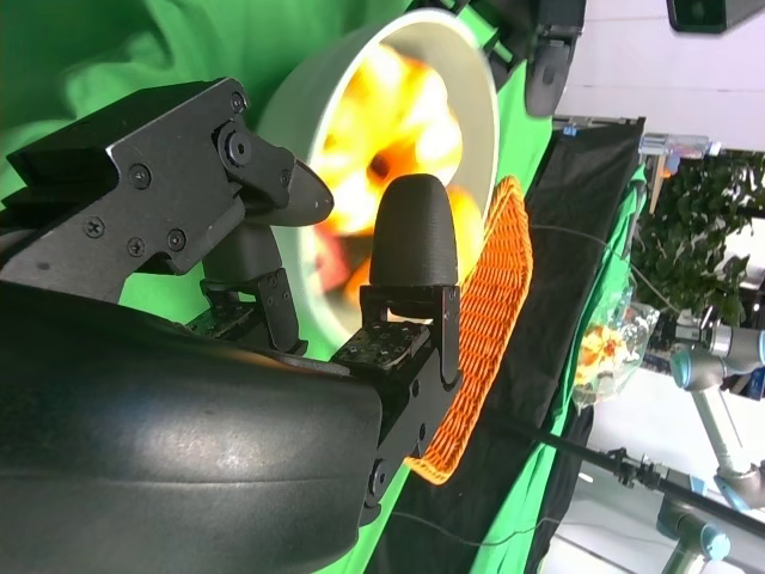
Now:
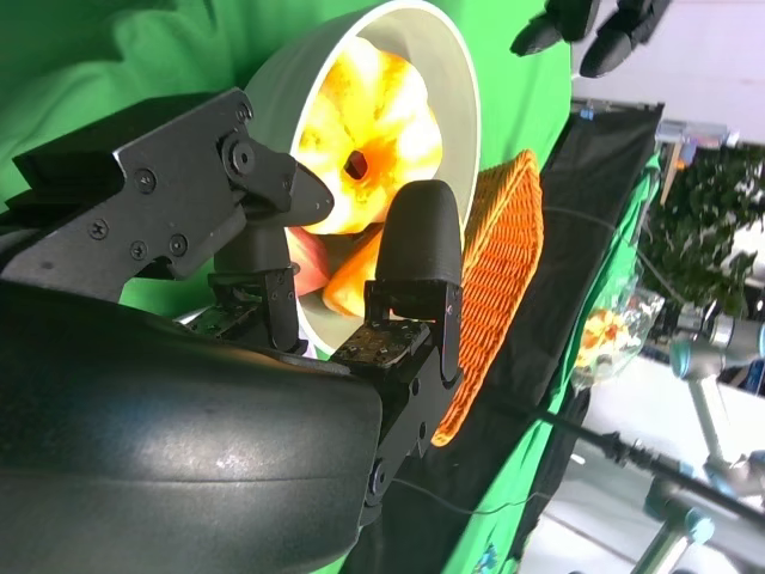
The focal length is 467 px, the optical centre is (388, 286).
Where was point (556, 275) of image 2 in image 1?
[550, 293]
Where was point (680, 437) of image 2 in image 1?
[689, 448]
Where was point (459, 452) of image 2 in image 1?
[462, 481]
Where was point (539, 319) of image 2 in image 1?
[536, 339]
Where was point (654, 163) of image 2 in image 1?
[639, 176]
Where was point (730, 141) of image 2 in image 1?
[713, 151]
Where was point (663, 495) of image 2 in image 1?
[676, 512]
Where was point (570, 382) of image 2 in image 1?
[572, 401]
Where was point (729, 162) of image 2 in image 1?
[714, 168]
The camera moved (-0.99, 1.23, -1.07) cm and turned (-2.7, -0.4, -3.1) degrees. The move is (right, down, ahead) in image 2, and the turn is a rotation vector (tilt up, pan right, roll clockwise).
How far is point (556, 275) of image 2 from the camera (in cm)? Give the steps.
Match in image 1: (550, 293)
Lens distortion: small
Corrected for the turn = (550, 293) rotated by (2.7, 0.4, 3.1) degrees = (554, 280)
Shift in y = 280 - 275 = 5 px, too small to triangulate
Depth by eye: about 105.0 cm
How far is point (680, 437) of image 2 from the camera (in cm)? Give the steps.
Match in image 1: (689, 448)
Lens distortion: small
Corrected for the turn = (689, 448) rotated by (2.7, 0.4, 3.1) degrees = (680, 440)
Shift in y = 440 - 437 = 3 px, too small to triangulate
Depth by eye: about 172.5 cm
